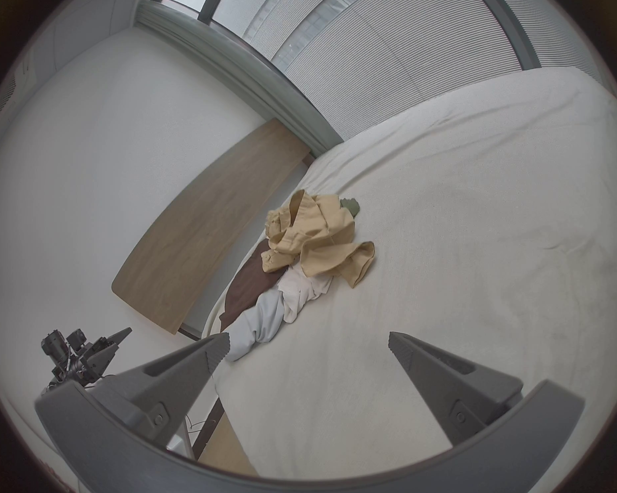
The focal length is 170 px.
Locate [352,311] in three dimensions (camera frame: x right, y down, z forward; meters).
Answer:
(0.073, 0.106, 0.269)

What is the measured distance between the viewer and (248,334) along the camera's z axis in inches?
14.46

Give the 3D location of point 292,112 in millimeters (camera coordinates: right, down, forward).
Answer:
(-112, -922, 1007)

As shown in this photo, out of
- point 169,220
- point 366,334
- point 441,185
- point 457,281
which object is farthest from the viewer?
point 169,220

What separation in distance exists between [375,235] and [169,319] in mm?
930

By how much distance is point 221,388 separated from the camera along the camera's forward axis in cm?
34.7

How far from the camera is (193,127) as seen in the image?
827 millimetres

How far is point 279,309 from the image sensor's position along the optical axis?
36.6 centimetres

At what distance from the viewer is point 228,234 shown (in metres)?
0.86

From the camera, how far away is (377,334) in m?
0.21

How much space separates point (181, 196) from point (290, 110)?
2.925 ft

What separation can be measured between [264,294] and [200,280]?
54.0cm

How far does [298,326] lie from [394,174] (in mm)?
441

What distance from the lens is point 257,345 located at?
373 mm

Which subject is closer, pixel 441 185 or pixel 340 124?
pixel 441 185

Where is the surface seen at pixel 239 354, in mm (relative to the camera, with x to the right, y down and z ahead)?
(-169, 264, 364)

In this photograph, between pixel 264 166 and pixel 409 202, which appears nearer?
pixel 409 202

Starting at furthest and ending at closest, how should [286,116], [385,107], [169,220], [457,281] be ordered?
[286,116], [385,107], [169,220], [457,281]

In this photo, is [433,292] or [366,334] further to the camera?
[366,334]

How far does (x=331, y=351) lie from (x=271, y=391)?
149 millimetres

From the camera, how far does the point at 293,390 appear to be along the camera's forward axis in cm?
23.2

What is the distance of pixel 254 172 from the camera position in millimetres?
989

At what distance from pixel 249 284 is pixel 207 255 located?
0.46 metres
